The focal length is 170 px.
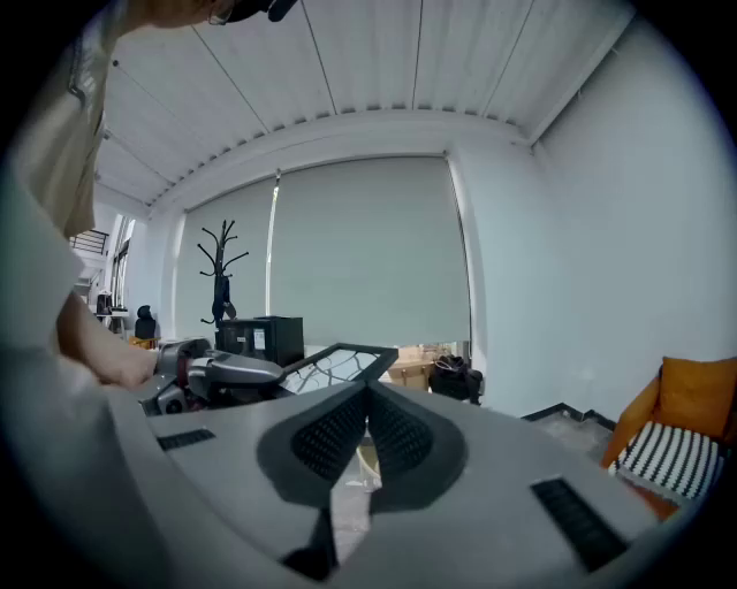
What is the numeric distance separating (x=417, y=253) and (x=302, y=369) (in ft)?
4.28

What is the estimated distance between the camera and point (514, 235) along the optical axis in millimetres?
1085

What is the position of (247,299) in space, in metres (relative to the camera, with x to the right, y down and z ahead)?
(-1.162, 0.054, 1.450)

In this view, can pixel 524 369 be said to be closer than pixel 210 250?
Yes

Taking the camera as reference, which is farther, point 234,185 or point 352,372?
point 234,185

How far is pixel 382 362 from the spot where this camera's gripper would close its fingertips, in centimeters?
11.2

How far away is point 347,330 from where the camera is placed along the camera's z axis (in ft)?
4.39

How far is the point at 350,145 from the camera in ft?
4.49

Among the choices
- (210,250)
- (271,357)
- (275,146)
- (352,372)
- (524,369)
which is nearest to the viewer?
(352,372)

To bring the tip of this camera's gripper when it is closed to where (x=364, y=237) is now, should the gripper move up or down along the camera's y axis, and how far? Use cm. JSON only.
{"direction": "up", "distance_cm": 51.6}

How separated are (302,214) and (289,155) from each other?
28.24 inches

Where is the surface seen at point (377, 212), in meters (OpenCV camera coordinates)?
(0.062, -0.695, 1.395)

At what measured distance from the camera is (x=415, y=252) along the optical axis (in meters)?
1.34

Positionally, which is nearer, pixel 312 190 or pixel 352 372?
pixel 352 372

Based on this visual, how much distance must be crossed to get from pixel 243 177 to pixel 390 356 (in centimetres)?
243.0

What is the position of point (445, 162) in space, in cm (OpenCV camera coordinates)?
(74.5, -130.1, 140.3)

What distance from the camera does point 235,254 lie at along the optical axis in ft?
4.93

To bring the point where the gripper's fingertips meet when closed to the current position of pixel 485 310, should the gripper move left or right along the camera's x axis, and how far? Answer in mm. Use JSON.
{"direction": "right", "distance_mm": 821}

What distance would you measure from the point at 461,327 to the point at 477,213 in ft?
2.92

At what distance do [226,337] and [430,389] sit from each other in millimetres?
1381

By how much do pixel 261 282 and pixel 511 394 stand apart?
2.30 meters

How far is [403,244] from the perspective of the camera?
1357mm

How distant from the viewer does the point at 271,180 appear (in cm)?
153.8

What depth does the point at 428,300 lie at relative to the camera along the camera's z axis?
4.289 feet

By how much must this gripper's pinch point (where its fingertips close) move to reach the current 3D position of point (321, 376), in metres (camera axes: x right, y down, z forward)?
(-0.049, 0.043, 0.080)

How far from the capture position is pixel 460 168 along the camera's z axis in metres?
1.20

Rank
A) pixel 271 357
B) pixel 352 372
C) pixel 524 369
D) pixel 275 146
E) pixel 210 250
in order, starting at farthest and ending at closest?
pixel 210 250 → pixel 275 146 → pixel 524 369 → pixel 271 357 → pixel 352 372
